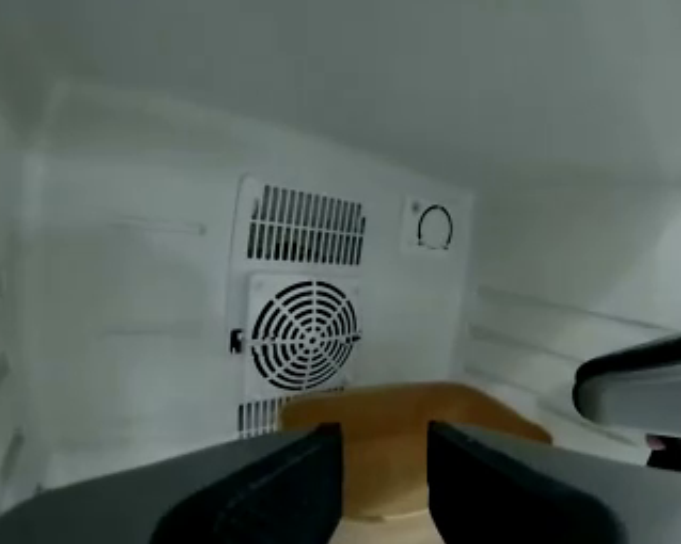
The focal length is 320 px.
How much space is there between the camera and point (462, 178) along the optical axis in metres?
0.262

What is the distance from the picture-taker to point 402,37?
3.52 inches

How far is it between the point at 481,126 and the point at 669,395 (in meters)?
0.163

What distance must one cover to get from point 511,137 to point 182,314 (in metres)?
0.217

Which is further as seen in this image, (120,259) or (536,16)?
(120,259)

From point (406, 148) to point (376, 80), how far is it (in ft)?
0.305

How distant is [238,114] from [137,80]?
0.059 meters

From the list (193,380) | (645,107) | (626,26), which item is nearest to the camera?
(626,26)

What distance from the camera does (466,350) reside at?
1.001ft

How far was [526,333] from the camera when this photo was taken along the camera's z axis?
0.253m

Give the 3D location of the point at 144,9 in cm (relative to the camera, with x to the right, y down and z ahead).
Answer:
(-6.6, -8.3, 7.9)

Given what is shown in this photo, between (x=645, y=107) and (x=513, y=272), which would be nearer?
(x=645, y=107)

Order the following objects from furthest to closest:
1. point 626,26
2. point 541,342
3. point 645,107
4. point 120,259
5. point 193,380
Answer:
1. point 541,342
2. point 193,380
3. point 120,259
4. point 645,107
5. point 626,26

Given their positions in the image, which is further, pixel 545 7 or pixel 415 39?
pixel 415 39

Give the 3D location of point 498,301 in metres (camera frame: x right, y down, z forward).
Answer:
(0.147, 0.029, 0.278)

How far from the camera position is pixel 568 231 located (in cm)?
22.3

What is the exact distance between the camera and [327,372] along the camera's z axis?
0.770 ft

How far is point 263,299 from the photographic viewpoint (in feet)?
0.664

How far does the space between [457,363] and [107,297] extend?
30.2 cm

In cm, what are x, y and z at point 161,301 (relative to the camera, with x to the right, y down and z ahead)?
(-10.4, 1.8, 17.7)

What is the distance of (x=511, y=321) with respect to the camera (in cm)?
26.6

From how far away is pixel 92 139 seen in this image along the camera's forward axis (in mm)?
143

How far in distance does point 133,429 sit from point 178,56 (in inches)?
8.05
